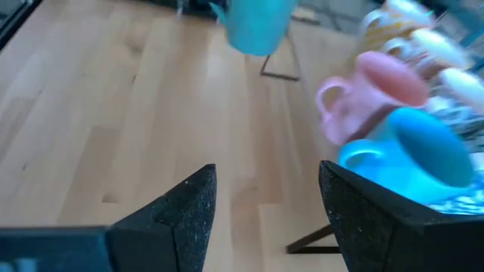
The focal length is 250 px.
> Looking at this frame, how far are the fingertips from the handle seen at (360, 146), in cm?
about 14.6 centimetres
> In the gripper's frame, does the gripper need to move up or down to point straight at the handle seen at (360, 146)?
down
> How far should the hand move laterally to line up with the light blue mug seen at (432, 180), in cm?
right 14.6 centimetres
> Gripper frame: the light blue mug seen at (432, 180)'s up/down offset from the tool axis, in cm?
down 4.9 centimetres
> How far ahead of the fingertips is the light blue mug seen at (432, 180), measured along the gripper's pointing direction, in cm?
about 7.9 centimetres
